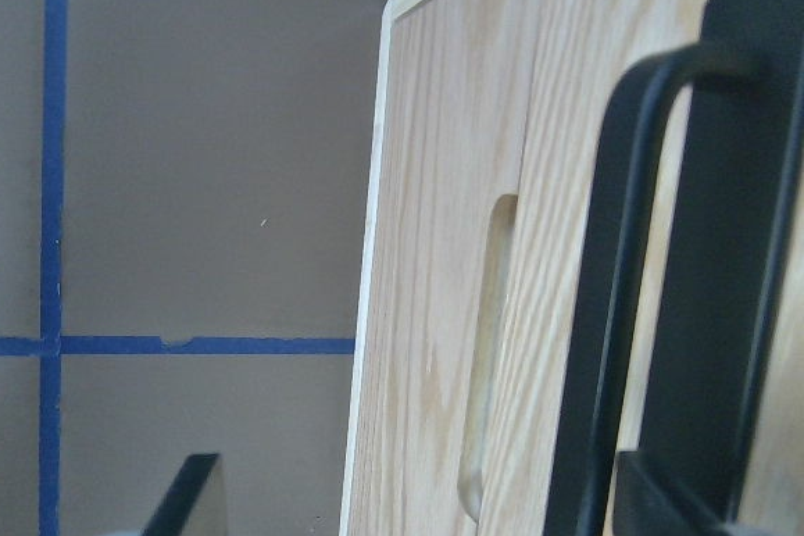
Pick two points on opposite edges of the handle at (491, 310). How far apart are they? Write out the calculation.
Physical size ≈ 12.3 cm
Opposite edges: (467, 514), (505, 194)
Size in pixels = sqrt((505 - 467)^2 + (514 - 194)^2) = 322 px
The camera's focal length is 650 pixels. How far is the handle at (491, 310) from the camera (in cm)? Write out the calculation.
Distance from the camera = focal length * physical size / size in pixels = 650 * 12.3 / 322 = 24.8 cm
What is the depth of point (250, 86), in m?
0.346
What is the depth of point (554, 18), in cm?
20.7
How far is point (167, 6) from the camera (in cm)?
32.6
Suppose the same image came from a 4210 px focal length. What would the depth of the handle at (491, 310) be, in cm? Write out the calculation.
Distance from the camera = focal length * physical size / size in pixels = 4210 * 12.3 / 322 = 160.8 cm
